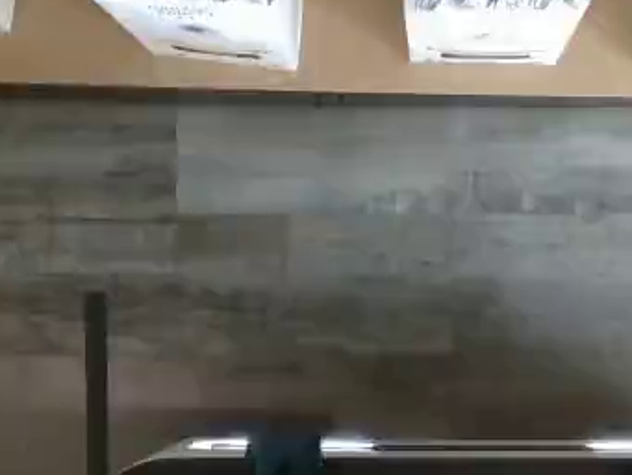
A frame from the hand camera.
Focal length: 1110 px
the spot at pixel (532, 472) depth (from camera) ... 622 mm
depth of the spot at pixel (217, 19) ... 794 mm
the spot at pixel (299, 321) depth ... 989 mm
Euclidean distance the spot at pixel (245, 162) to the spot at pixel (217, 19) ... 226 mm
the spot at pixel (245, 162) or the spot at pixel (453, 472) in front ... the spot at pixel (453, 472)
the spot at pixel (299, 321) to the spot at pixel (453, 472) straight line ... 378 mm
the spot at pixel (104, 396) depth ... 1005 mm
